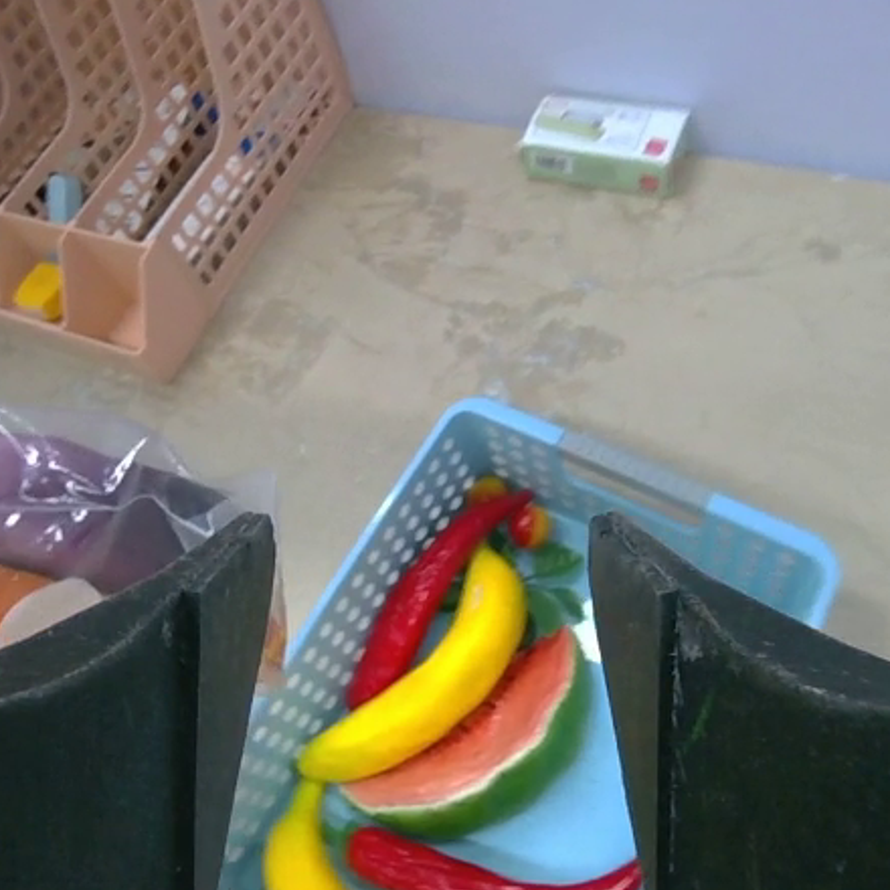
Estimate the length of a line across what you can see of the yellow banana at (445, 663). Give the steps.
True span ≈ 13.8 cm
Edges: (345, 779), (521, 578)
Apparent span = √((521 − 345)² + (779 − 578)²) = 267 px
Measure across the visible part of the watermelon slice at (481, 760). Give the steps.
True span ≈ 12.3 cm
Edges: (393, 827), (589, 680)
Apparent span = √((589 − 393)² + (827 − 680)²) = 245 px
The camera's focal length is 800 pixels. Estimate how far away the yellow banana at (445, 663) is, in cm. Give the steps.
Distance = focal length × true span ÷ apparent span = 800 × 13.8 ÷ 267 = 41.3 cm
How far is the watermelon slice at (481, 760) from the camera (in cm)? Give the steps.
Distance = focal length × true span ÷ apparent span = 800 × 12.3 ÷ 245 = 40.2 cm
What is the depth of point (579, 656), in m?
0.42
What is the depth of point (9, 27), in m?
0.67
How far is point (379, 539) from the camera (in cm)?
41.8
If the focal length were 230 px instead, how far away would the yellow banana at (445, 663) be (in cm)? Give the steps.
Distance = focal length × true span ÷ apparent span = 230 × 13.8 ÷ 267 = 11.9 cm
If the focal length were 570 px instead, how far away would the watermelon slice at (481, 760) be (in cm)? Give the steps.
Distance = focal length × true span ÷ apparent span = 570 × 12.3 ÷ 245 = 28.6 cm
